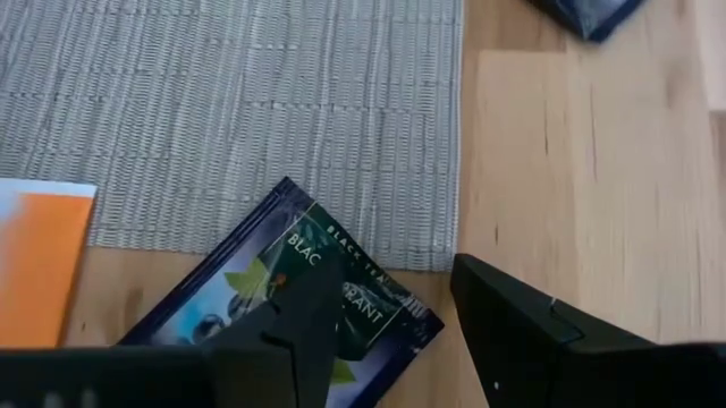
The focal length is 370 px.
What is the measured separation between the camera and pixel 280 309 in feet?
0.223

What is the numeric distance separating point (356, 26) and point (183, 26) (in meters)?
0.054

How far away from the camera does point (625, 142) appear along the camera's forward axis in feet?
0.325

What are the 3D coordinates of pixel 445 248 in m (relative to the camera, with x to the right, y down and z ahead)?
(0.020, 0.011, 0.096)

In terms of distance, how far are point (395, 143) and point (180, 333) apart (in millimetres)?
75

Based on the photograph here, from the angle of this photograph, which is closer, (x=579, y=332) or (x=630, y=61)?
(x=579, y=332)

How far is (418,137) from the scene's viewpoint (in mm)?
101

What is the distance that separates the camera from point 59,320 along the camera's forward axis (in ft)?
0.319

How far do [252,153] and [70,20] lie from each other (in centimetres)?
7.5

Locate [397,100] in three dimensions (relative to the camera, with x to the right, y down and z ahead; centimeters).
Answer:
(0.8, -2.9, 10.2)

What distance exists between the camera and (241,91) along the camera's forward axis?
0.108m

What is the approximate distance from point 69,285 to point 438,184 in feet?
0.339

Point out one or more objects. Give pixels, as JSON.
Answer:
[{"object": "black sachet", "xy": [284, 288]}]

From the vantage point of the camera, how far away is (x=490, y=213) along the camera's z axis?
0.097 metres

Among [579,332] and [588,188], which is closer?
[579,332]

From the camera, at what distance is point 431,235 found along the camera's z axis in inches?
3.78

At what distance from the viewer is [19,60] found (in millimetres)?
111
